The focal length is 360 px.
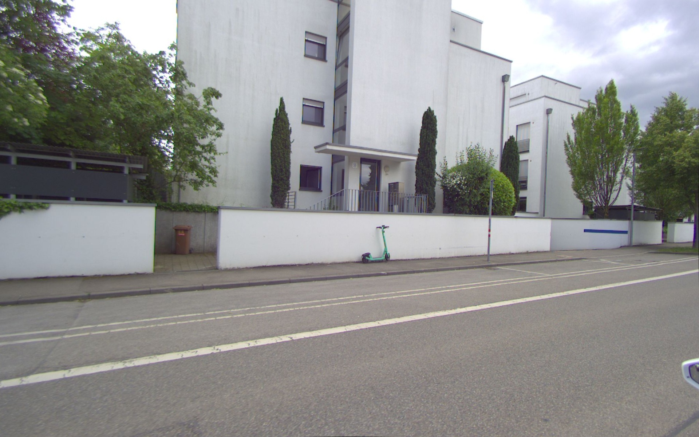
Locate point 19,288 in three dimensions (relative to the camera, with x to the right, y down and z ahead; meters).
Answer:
(-6.27, 1.23, 6.76)

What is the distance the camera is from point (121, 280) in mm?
7706

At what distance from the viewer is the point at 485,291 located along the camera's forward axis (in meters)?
7.77

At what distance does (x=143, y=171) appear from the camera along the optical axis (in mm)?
12263

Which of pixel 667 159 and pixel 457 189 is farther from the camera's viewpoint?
pixel 667 159

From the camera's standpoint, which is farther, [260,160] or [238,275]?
[260,160]

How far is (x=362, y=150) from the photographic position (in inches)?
549

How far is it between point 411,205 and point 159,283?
1136 centimetres

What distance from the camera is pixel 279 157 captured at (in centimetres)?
1423

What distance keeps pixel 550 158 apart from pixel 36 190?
3037 centimetres

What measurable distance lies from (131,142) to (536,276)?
12.9m

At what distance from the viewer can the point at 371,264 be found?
1110 centimetres

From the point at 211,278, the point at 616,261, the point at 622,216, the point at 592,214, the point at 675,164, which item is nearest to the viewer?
the point at 211,278

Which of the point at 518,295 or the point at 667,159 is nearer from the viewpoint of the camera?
the point at 518,295

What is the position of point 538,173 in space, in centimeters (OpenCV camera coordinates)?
(1422, -351, 2736)

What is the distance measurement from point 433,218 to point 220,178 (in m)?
8.57

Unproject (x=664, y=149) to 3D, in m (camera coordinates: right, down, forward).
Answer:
(19.27, -4.23, 22.11)

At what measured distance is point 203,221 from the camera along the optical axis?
12448 mm

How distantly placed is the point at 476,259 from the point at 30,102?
13.8 meters

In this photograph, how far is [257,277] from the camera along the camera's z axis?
28.1 feet

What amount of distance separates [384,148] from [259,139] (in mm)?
5264

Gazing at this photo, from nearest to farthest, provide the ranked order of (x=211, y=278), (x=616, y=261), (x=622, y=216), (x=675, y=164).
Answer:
(x=211, y=278), (x=616, y=261), (x=675, y=164), (x=622, y=216)

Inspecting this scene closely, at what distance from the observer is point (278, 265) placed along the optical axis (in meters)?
10.2
